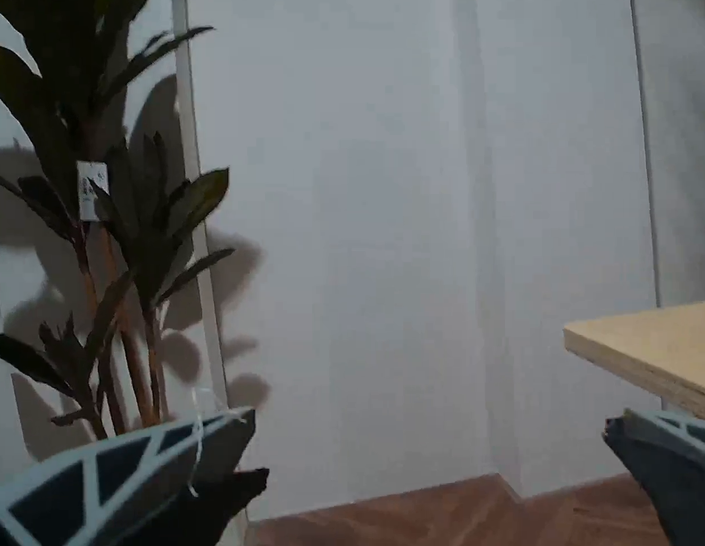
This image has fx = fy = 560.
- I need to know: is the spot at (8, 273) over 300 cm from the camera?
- No.
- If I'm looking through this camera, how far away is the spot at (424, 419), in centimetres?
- Approx. 170.5 cm.
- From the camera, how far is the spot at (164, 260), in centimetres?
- Approx. 131.8 cm.
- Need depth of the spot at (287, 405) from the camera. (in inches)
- Approx. 65.5 in.
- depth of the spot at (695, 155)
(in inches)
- Approx. 68.6 in.
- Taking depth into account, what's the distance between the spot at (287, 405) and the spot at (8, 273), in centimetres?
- Approx. 81.0 cm.
